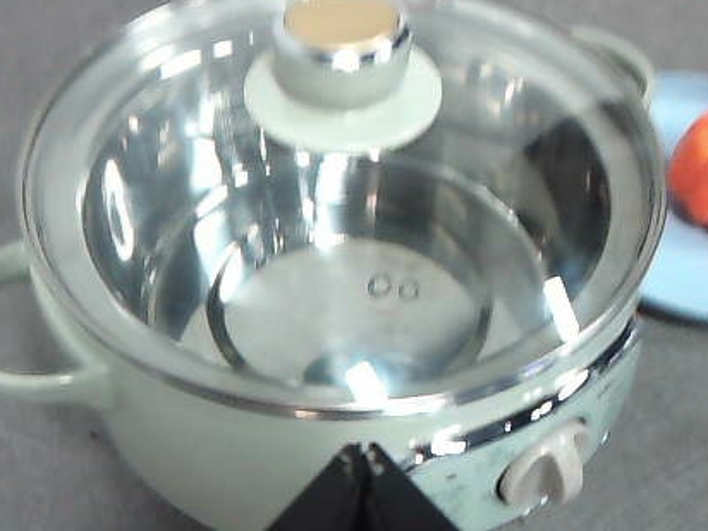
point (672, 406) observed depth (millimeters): 385
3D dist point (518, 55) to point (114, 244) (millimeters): 187
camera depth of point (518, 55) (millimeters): 341
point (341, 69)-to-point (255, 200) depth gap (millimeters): 136
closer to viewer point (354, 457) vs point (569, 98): point (354, 457)
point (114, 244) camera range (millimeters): 311
